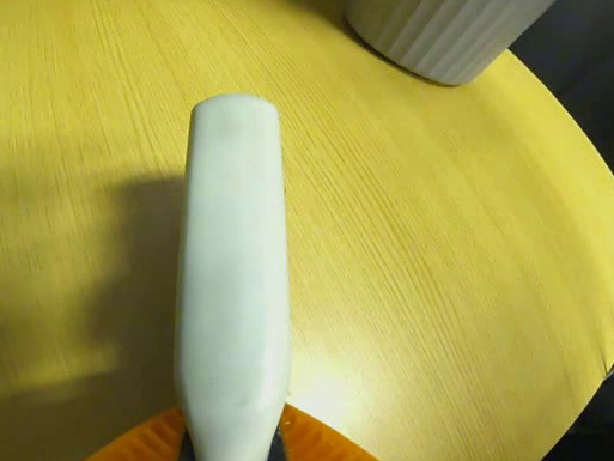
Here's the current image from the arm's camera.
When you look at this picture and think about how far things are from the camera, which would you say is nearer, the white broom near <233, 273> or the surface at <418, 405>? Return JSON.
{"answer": "white broom near <233, 273>"}
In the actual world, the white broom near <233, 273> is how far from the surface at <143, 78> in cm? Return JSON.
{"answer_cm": 21.5}
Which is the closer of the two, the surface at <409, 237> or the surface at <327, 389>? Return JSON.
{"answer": "surface at <327, 389>"}
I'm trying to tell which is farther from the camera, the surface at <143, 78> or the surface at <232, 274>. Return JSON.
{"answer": "surface at <143, 78>"}
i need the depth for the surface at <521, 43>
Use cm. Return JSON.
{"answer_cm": 47.8}
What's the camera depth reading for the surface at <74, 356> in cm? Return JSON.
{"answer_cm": 16.1}
